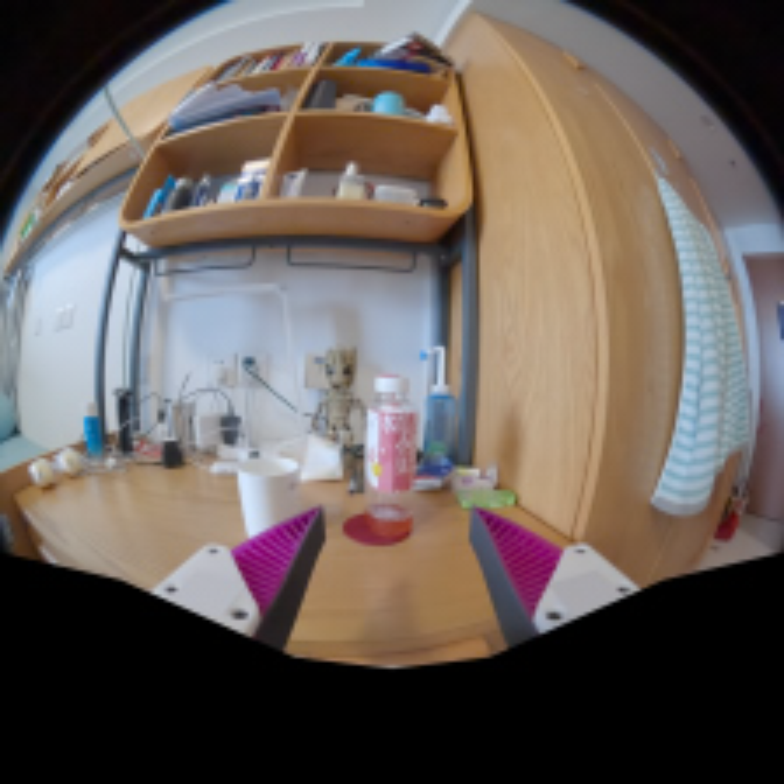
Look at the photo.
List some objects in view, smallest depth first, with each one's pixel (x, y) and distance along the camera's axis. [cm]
white cup: [267, 488], 29.1 cm
pink plastic bottle: [390, 439], 33.5 cm
red round coaster: [358, 530], 35.4 cm
groot figurine: [337, 404], 61.4 cm
blue bottle: [442, 414], 63.0 cm

